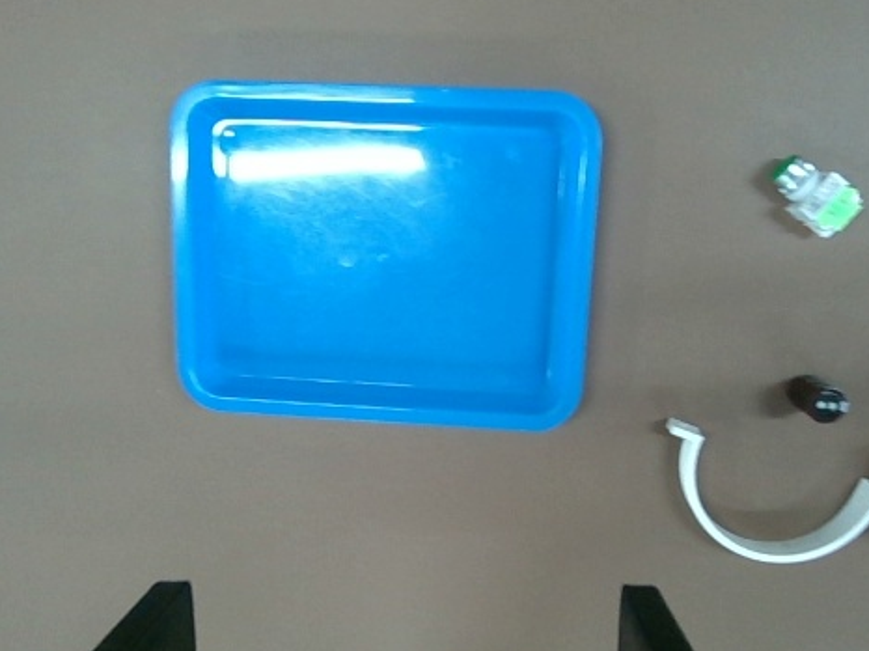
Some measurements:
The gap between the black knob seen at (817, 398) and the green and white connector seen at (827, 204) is 0.110 metres.
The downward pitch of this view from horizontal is 79 deg.
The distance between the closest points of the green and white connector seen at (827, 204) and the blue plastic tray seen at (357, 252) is 0.132 metres.
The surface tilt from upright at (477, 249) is 90 deg.
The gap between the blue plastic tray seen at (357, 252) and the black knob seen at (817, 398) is 0.168 metres.
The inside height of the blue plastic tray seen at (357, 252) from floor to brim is 0.026 metres.
